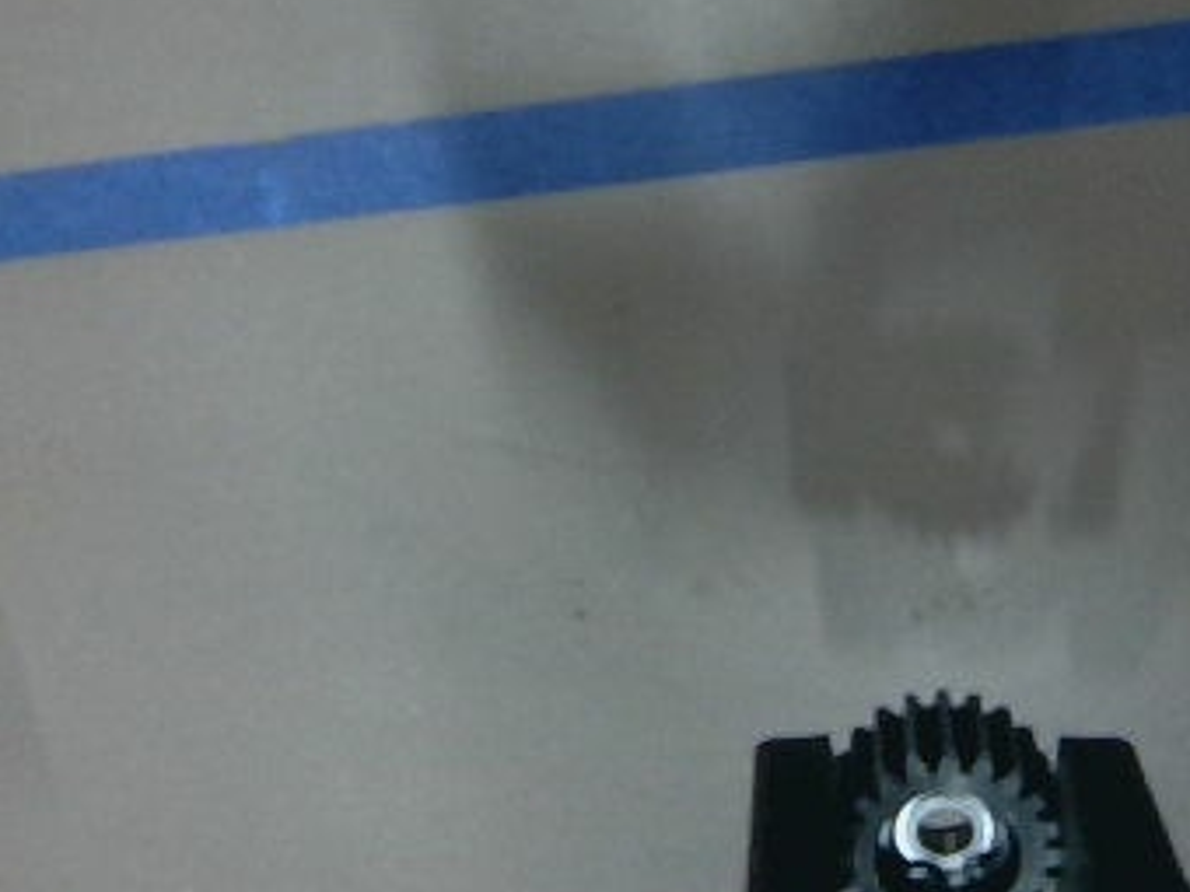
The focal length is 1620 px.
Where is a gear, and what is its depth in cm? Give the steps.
Location: (953, 792)
Edge pixels: (855, 822), (1054, 806)
Span in pixels = √((1054 − 855)² + (822 − 806)²) = 200 px
Physical span ≈ 1.8 cm
Distance from the camera = focal length × physical span / span in pixels = 1620 × 1.8 / 200 = 14.6 cm
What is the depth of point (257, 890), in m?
0.207
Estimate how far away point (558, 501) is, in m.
0.187
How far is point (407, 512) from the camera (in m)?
0.188
